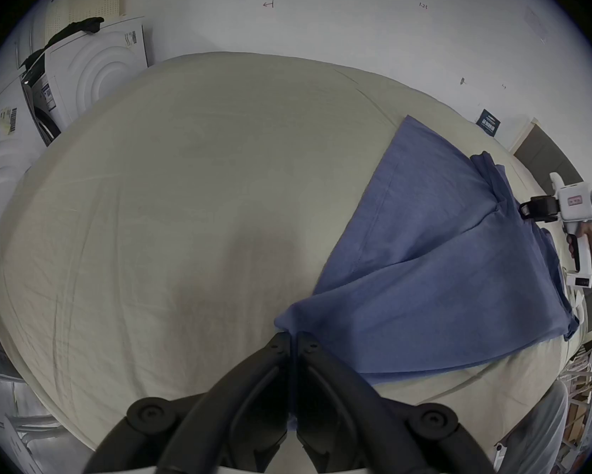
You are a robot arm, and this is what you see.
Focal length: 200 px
[request] Work out how far the spot at (161, 156) is from the camera's viewpoint. Reply in plain English.
[reply] Its depth is about 183 mm.
[request] Camera-to-spot at (328, 105) range? Reply in plain English.
[reply] Roughly 284 mm.
[request] Distance, the spot at (391, 131) to the spot at (161, 156)? Reply in plain English.
[reply] About 319 mm apart.
[request] Find the distance between the spot at (152, 277) and the camera. Reply in plain English.
[reply] 118 mm, roughly.
